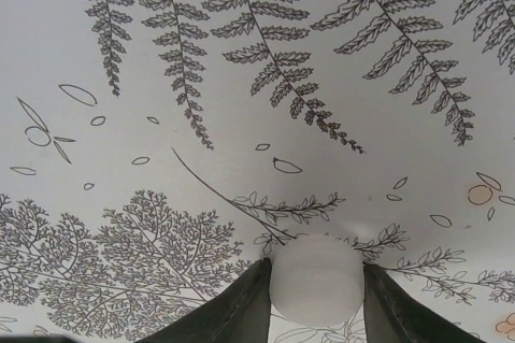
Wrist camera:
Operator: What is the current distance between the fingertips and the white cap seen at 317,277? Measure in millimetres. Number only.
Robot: 15
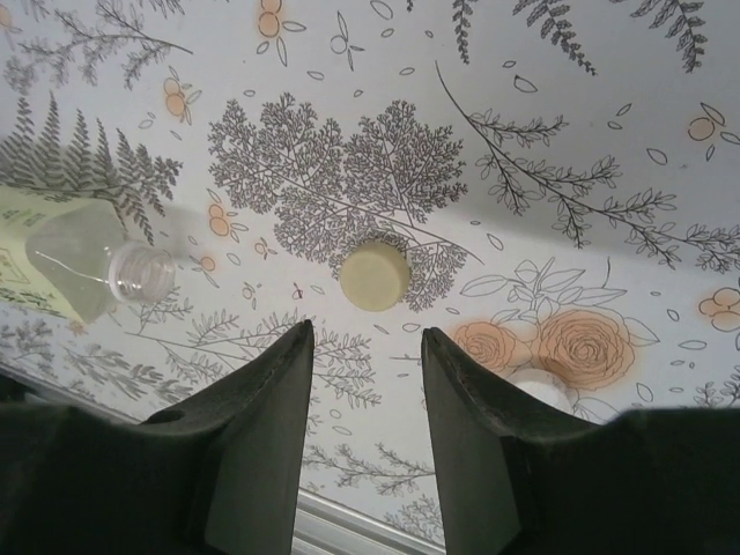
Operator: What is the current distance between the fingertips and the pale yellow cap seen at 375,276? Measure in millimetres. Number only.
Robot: 52
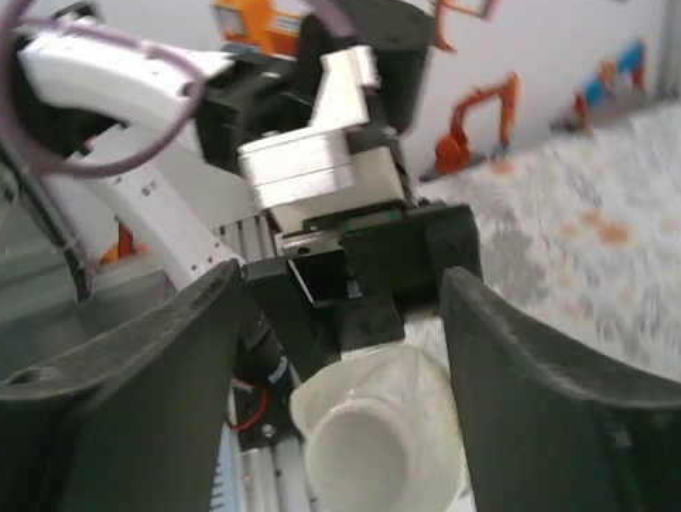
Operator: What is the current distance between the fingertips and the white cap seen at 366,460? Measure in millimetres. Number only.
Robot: 49
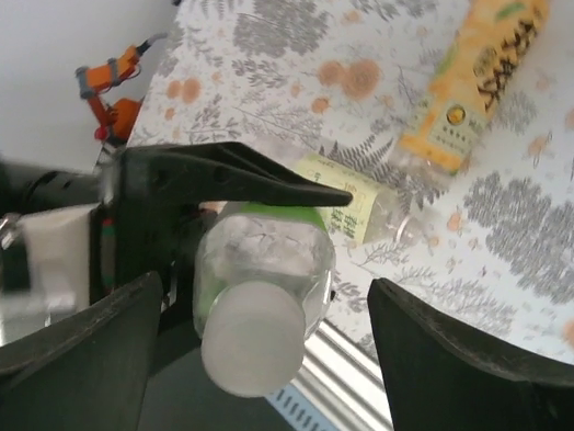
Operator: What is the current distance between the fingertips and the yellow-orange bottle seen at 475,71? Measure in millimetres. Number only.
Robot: 312
